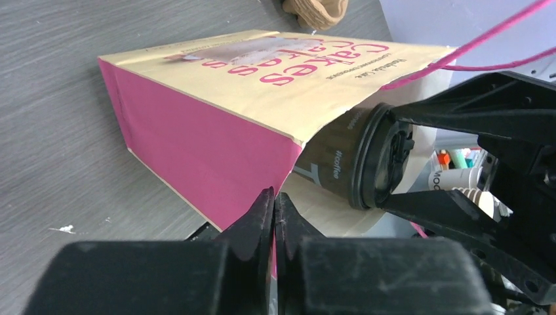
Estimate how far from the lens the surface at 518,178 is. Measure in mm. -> Roughly 206 millimeters.
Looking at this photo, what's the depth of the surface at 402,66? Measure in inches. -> Roughly 8 inches.
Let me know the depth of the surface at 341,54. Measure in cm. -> Roughly 23 centimeters.
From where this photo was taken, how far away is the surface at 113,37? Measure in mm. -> Roughly 333 millimeters.
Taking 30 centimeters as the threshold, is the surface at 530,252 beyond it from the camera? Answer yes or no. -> No.
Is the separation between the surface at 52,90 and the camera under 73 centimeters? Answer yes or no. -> Yes.
